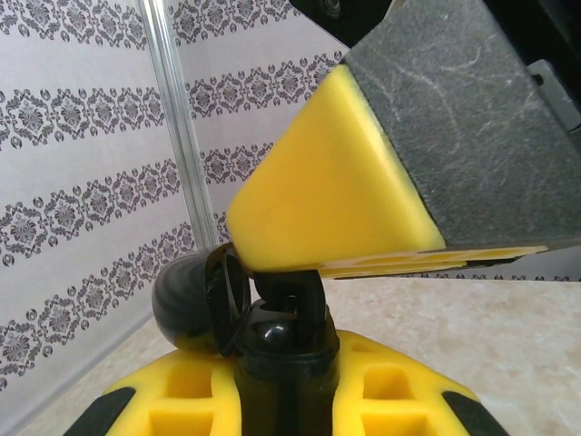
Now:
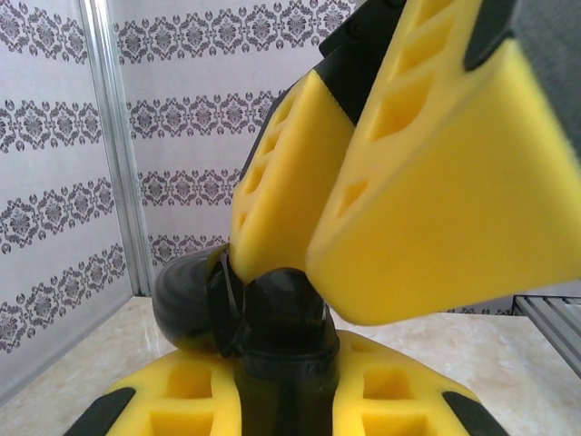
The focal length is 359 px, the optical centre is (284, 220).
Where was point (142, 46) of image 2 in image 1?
[195, 25]
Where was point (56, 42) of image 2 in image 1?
[118, 30]
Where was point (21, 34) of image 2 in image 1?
[87, 25]
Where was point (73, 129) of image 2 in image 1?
[139, 113]
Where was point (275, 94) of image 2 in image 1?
[330, 57]
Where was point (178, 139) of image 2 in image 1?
[236, 115]
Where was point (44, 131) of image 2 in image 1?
[113, 116]
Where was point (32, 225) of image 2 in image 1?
[109, 205]
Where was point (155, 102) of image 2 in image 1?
[212, 79]
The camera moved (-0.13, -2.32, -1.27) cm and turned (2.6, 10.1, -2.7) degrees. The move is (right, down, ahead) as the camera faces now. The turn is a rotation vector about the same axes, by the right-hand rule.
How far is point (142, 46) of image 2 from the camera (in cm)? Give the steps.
Match in image 1: (195, 25)
Lens distortion: small
Corrected for the turn = (195, 25) rotated by (-2.6, -10.1, 2.7) degrees = (137, 29)
Shift in y = 29 - 46 = -17 px
Pixels from centre = 29 - 220 = -191 px
Depth = (focal length * move down - pixels from centre * move ahead) / shift = (359 * (-2.32) - (-191) * (-1.27)) / (-17) = (-832.88 - 242.57) / (-17) = -1075.45 / (-17) = 63.3 cm
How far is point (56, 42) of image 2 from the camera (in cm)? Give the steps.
Match in image 1: (118, 30)
Lens distortion: small
Corrected for the turn = (118, 30) rotated by (-2.6, -10.1, 2.7) degrees = (49, 23)
Shift in y = 23 - 42 = -19 px
Pixels from centre = 23 - 220 = -197 px
Depth = (focal length * move down - pixels from centre * move ahead) / shift = (359 * (-2.32) - (-197) * (-1.27)) / (-19) = (-832.88 - 250.19) / (-19) = -1083.07 / (-19) = 57.0 cm
